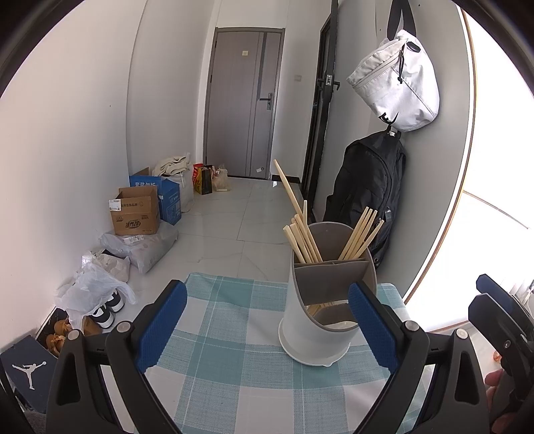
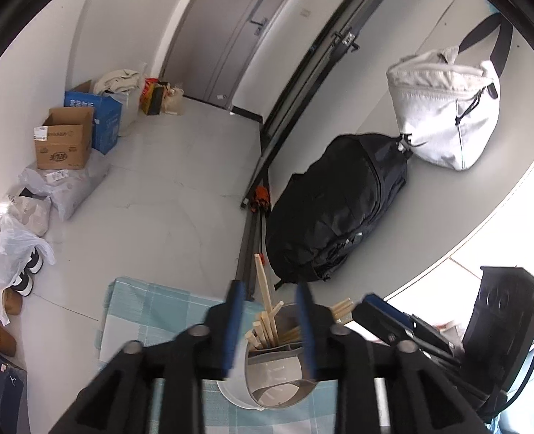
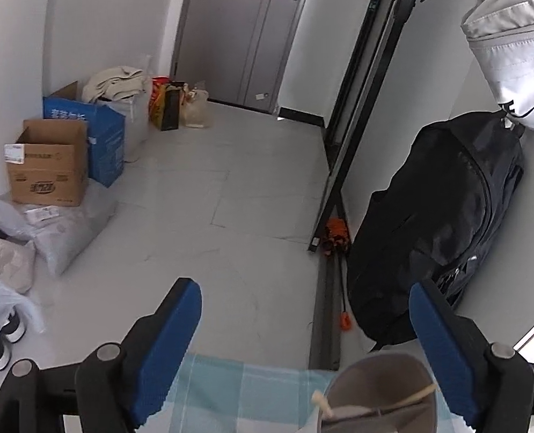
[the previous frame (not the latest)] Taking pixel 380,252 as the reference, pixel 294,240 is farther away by 7.5 centimeters.
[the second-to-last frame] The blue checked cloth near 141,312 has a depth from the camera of 28.2 centimeters.
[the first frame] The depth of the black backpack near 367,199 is 47.1 centimeters.
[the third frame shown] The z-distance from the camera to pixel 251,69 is 226.9 centimeters.
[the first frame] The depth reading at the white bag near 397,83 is 29.9 centimeters.
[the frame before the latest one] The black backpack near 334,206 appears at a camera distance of 46.9 centimeters.
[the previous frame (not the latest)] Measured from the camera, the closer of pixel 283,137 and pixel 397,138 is pixel 397,138.
